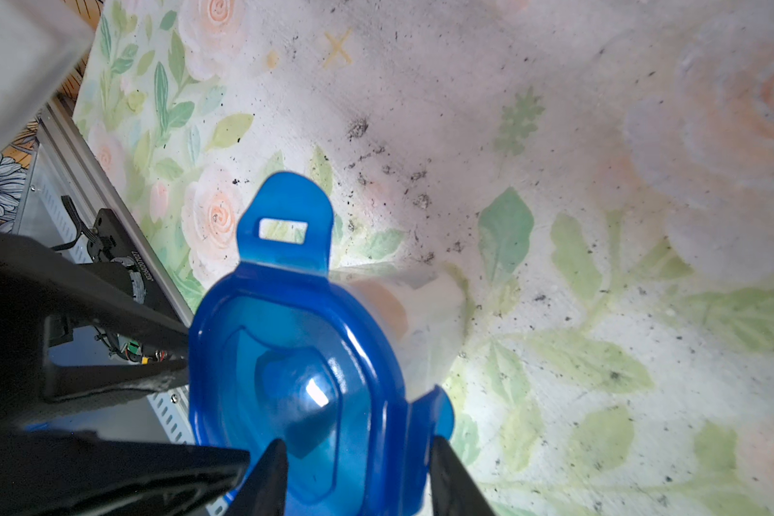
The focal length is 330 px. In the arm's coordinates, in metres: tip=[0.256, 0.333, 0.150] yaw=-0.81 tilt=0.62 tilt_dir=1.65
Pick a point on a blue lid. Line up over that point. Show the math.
Blue lid: at (294, 370)
Where the gripper would land: (366, 440)
Gap right in the image ~ -0.027 m
Gap up in the image ~ 0.016 m
Image right, in the arm's axes = (cos(yaw), sin(yaw)) = (cos(-0.81), sin(-0.81)) = (0.689, -0.724)
Image up, in the arm's axes = (-sin(yaw), cos(yaw)) = (0.724, 0.689)
Move = gap right * image right + gap up * image up = -0.027 * (0.689, -0.724) + 0.016 * (0.724, 0.689) = (-0.007, 0.031) m
Goal = tip + move = (0.256, 0.333) + (-0.007, 0.031) = (0.249, 0.364) m
Length of the move = sqrt((-0.007)**2 + 0.031**2) = 0.032 m
Already lined up (within 0.02 m)? 0.032 >= 0.02, so no
